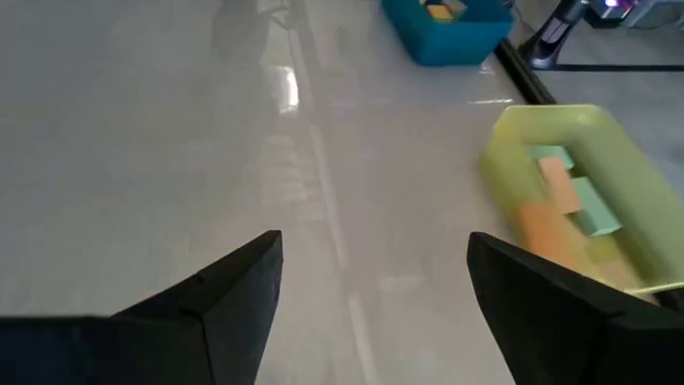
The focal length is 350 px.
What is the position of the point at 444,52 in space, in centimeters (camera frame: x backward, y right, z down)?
(-44.8, 13.5, -17.9)

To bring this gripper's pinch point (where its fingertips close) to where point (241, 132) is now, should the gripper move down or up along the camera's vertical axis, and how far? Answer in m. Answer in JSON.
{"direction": "up", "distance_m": 0.079}

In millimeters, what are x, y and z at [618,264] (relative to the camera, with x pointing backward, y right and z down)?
(-323, 262, 69)

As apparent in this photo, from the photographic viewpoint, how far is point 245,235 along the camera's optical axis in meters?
0.292

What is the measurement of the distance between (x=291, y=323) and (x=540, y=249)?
221 mm

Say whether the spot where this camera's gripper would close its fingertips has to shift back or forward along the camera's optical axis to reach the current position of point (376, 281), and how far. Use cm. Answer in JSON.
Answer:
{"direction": "forward", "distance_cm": 17.8}

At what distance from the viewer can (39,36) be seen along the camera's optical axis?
387 millimetres

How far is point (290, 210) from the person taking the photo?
0.313 meters

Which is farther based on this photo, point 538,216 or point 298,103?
point 298,103

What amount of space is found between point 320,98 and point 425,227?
0.619 ft

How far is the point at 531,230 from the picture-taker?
1.016ft

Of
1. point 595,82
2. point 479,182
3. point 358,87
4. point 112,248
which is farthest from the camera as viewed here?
point 595,82

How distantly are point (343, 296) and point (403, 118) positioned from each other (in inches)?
8.75

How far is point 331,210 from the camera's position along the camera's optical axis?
319mm

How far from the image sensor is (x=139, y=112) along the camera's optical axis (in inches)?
13.74

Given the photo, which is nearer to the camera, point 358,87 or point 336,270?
point 336,270

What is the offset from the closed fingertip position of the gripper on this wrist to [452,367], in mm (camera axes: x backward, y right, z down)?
(-150, 74, 113)

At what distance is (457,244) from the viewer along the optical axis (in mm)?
319

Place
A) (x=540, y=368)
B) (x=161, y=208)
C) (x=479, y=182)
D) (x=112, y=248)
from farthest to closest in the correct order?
(x=479, y=182)
(x=161, y=208)
(x=112, y=248)
(x=540, y=368)

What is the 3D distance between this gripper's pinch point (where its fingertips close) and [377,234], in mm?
205

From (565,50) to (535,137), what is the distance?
245.1 cm

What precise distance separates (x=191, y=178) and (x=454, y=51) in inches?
14.04

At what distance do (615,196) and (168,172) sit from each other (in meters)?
0.438

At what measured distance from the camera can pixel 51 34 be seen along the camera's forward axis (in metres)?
0.392

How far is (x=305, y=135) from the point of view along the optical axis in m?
0.365

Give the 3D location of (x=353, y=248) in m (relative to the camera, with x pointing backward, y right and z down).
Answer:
(-0.301, 0.012, 0.049)

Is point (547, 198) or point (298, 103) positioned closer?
point (547, 198)
